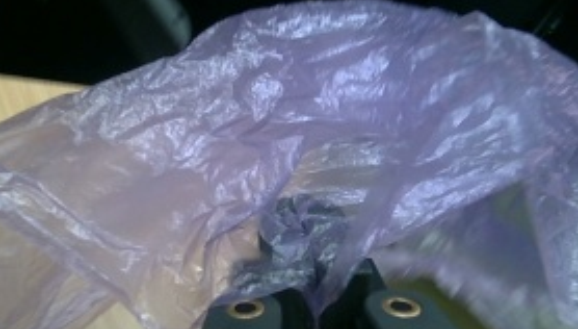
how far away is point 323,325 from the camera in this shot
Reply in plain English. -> The distance from the camera to point 323,325 comes out to 3.0 inches.
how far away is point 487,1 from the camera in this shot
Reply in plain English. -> The distance from the camera to point 487,1 comes out to 58.0 inches.
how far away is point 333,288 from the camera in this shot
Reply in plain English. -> The distance from the camera to point 333,288 comes out to 3.1 inches.
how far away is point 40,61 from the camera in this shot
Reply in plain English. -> The distance from the camera to point 40,61 comes out to 47.1 inches.
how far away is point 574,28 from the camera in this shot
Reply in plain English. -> The distance from the camera to point 574,28 comes out to 73.3 inches.
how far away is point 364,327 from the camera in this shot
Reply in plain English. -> The distance from the camera to point 364,327 comes out to 2.7 inches.
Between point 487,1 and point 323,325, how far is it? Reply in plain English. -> From point 323,325 to point 487,1 it is 63.3 inches.
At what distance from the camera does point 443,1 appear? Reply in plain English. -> From the viewpoint of this photo, point 443,1 is 59.7 inches away.
